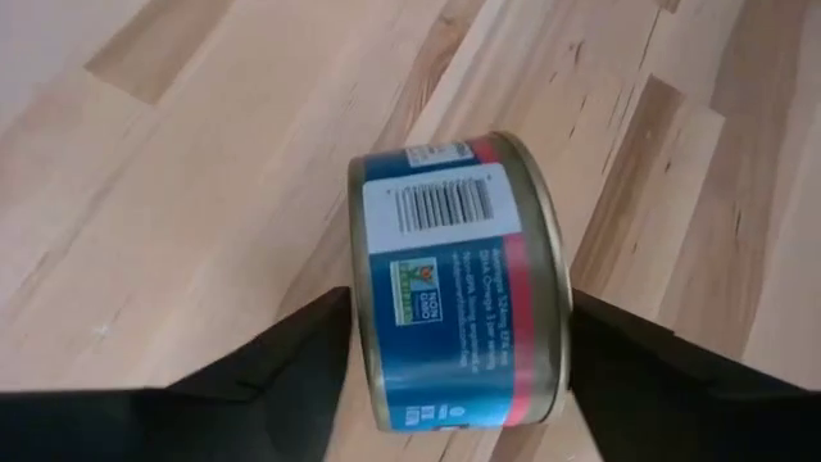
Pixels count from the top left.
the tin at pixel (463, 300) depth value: 86 millimetres
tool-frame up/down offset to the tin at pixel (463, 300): up by 12 millimetres
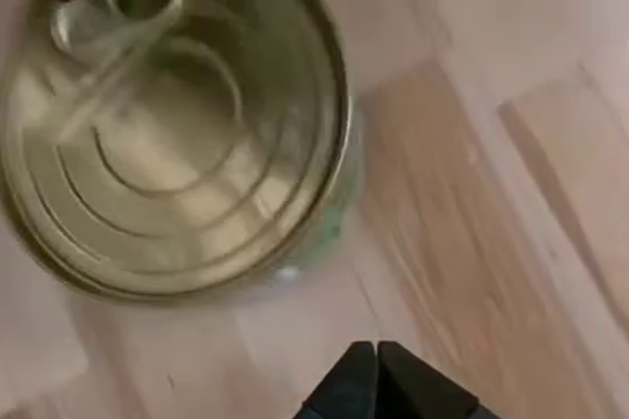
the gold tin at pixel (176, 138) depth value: 133 millimetres
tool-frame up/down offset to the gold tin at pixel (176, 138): up by 43 millimetres
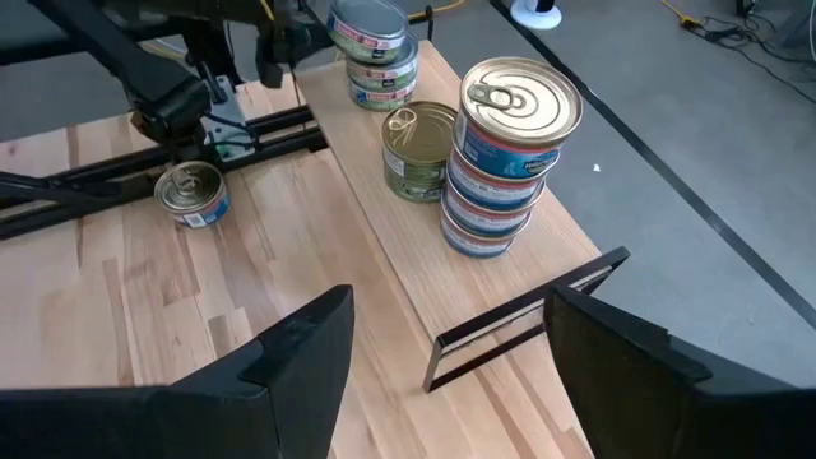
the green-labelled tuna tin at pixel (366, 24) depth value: 434 millimetres
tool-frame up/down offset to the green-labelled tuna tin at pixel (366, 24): up by 107 millimetres
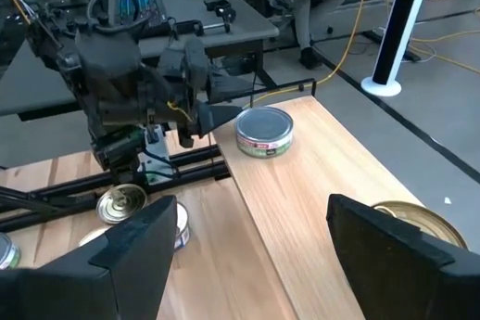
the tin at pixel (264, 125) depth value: 444 millimetres
